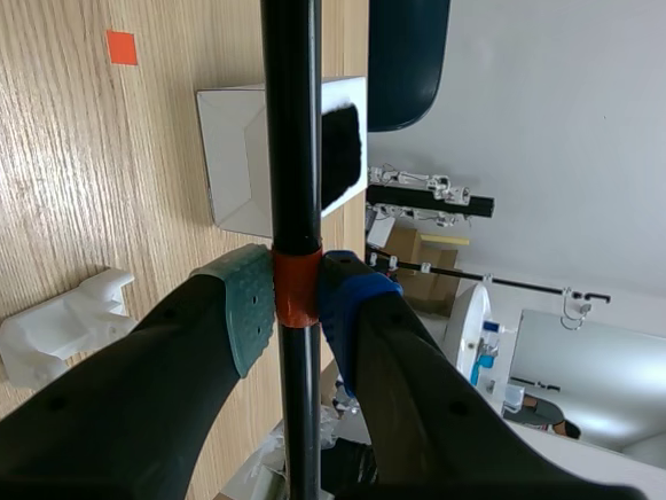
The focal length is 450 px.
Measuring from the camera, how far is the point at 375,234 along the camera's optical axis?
6.986 feet

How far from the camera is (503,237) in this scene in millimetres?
2258

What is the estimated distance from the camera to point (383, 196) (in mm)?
1891

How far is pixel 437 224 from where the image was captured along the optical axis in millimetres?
2359

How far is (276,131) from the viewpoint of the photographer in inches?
4.15

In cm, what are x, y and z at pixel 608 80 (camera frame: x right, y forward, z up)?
(87.1, 139.4, 53.6)

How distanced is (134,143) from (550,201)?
1.93 metres

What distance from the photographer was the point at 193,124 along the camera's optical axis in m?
0.35

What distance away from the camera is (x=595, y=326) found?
226.3 cm

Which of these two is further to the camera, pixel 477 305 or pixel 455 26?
pixel 477 305

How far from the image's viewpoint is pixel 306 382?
0.14 m

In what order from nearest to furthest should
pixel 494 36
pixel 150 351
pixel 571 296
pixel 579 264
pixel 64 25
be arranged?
pixel 150 351, pixel 64 25, pixel 494 36, pixel 571 296, pixel 579 264

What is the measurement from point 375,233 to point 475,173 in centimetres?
52.2

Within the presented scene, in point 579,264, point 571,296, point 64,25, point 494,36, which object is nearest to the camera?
point 64,25

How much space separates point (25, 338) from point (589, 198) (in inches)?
78.67

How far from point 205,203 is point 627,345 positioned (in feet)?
8.42

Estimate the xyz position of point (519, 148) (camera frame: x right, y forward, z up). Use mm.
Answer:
(735, 1749, 399)

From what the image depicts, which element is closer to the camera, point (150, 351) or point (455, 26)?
point (150, 351)

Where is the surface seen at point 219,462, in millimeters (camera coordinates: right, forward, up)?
(-117, 459, -219)

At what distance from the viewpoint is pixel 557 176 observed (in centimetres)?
178.0

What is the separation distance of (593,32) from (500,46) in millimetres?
268

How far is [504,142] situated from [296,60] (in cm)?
182.9
